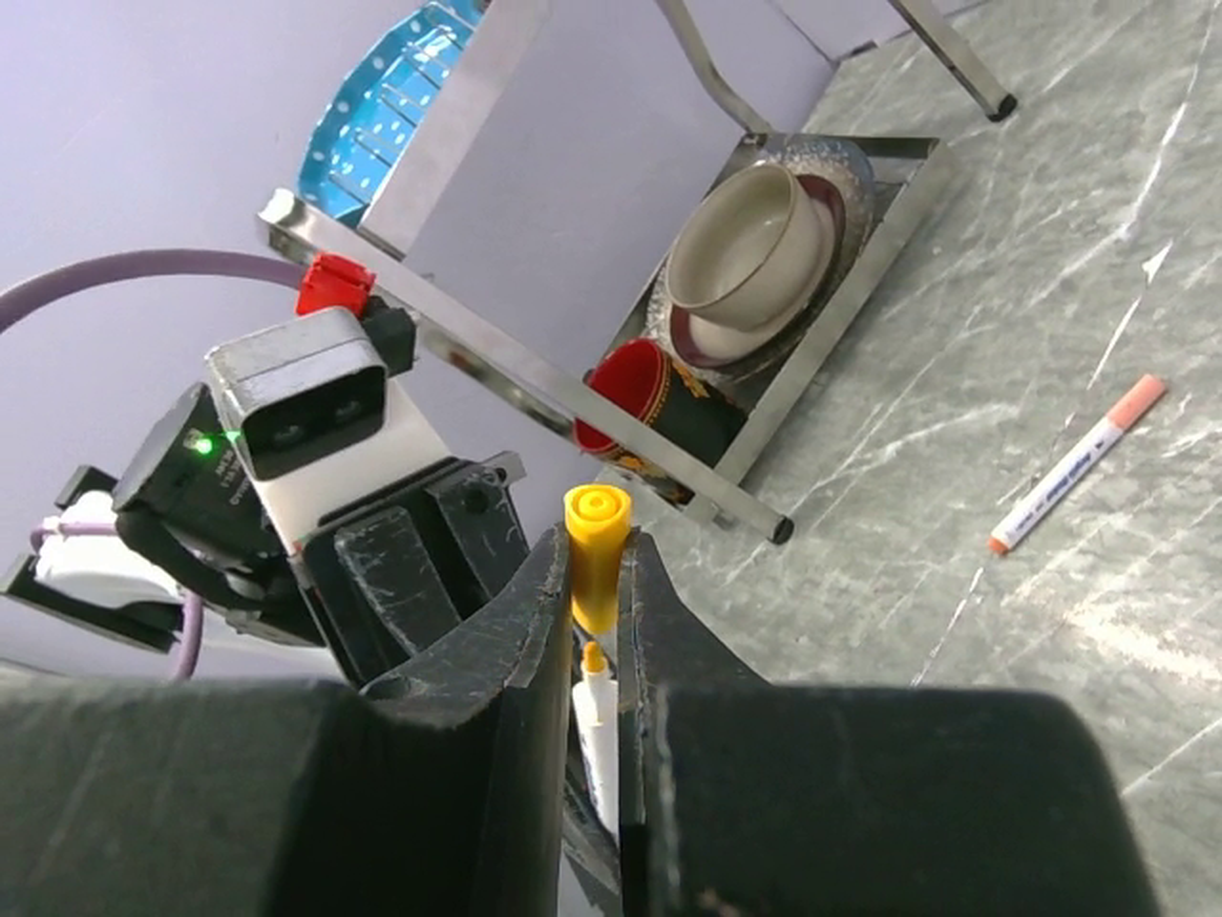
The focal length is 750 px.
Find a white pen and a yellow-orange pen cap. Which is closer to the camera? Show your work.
White pen: at (1127, 411), depth ≈ 39.5 cm
Yellow-orange pen cap: at (596, 507), depth ≈ 13.7 cm
Compare the depths: 13.7 < 39.5
Answer: yellow-orange pen cap
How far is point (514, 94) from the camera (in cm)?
78.8
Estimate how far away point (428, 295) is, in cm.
44.6
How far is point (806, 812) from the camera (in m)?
0.030
